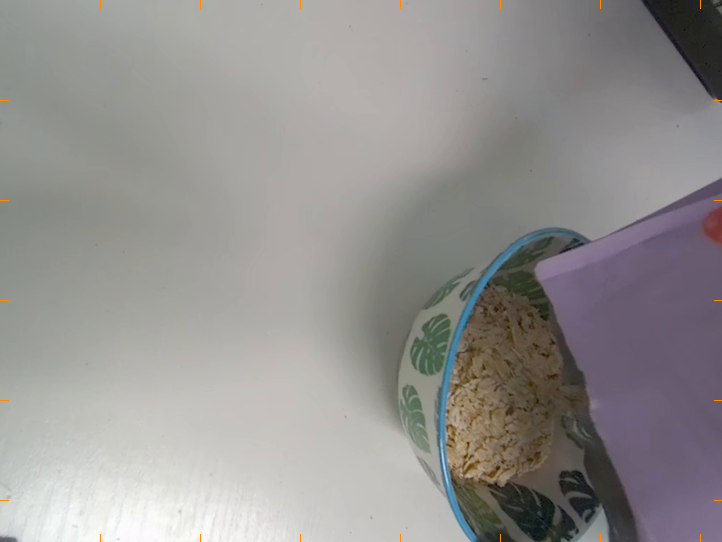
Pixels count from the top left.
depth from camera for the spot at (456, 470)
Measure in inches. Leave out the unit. 8.9
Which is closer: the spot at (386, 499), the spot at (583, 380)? spot at (583, 380)
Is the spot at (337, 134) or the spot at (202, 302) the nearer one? spot at (202, 302)
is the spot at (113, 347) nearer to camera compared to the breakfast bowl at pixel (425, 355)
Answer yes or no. yes
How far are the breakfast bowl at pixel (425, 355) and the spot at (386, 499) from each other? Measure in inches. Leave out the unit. 3.3
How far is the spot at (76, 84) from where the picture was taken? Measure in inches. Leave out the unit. 5.4
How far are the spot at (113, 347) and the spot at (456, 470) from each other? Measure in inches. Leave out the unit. 6.2
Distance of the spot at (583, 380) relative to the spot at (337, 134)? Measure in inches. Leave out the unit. 4.7
